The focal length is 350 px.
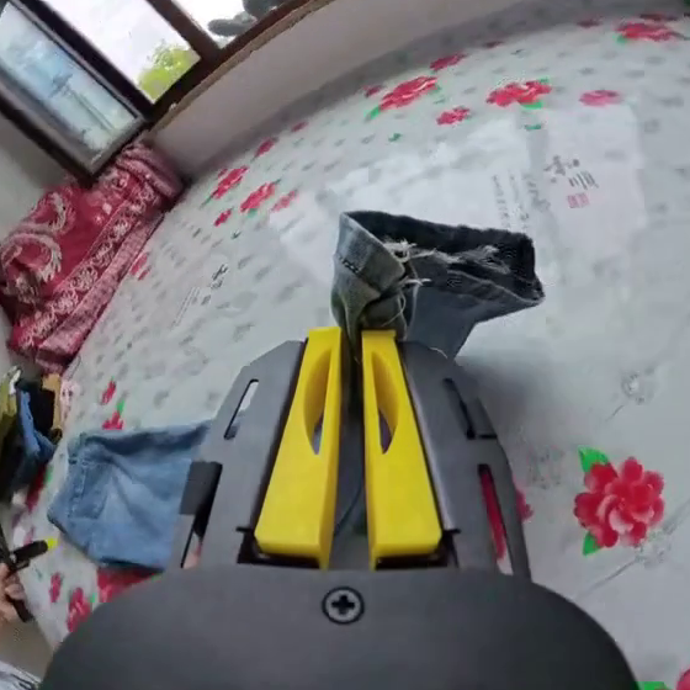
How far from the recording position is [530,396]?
0.29 metres

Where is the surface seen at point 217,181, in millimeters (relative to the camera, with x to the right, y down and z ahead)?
(-519, -667, 1268)

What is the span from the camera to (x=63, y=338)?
1.13 m

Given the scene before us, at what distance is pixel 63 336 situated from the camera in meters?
1.13

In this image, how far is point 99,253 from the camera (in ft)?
4.12

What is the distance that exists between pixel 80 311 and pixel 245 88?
114.5 centimetres

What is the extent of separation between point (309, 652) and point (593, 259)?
1.378 ft

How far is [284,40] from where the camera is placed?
96.4cm

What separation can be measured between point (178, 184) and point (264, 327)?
1.40 m

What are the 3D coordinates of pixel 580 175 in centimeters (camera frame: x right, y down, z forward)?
(32.7, -23.0, 38.0)

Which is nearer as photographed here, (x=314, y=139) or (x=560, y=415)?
(x=560, y=415)

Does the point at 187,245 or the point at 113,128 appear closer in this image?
the point at 187,245

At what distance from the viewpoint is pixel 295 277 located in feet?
1.93

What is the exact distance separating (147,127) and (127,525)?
190.0 cm

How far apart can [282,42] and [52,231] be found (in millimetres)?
1224

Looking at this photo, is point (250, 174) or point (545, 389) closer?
point (545, 389)

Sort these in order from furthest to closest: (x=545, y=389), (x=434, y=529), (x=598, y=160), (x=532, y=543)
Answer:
(x=598, y=160) → (x=545, y=389) → (x=532, y=543) → (x=434, y=529)

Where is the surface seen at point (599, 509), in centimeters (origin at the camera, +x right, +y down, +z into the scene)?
(20.2, 12.9, 21.3)

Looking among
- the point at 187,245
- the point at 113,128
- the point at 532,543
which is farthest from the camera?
the point at 113,128

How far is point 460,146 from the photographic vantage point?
55.0cm

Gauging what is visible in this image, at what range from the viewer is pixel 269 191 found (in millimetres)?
891

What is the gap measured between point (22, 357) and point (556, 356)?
1.71 metres

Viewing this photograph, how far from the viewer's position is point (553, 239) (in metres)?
0.36
